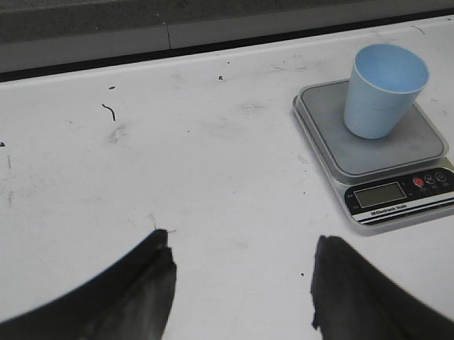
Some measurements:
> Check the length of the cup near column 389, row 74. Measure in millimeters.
100mm
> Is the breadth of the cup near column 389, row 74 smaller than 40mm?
no
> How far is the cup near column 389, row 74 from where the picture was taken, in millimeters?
426mm
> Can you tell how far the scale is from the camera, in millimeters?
427mm
